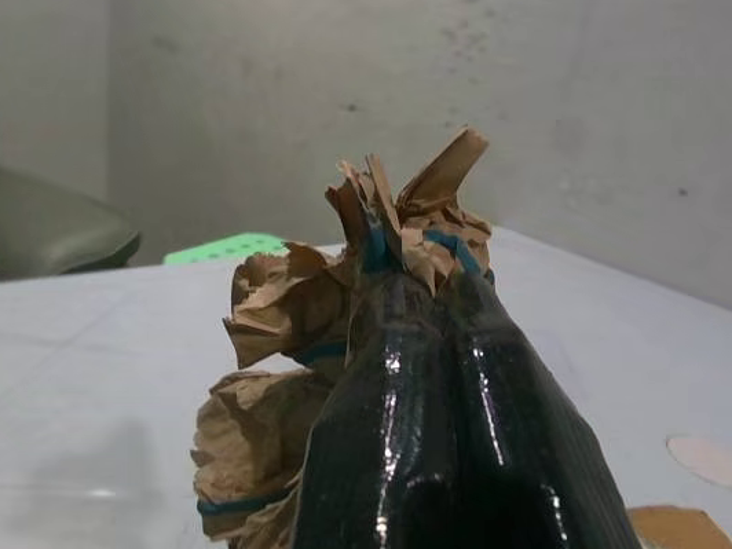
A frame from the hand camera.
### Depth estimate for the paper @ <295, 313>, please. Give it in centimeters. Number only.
12.1

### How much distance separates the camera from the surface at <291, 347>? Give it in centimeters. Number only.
12.0

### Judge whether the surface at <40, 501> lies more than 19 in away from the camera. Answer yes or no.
no

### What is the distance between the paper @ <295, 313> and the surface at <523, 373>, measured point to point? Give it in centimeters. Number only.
6.4

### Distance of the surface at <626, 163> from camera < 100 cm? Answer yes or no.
yes

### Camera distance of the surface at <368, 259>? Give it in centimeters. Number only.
10.5

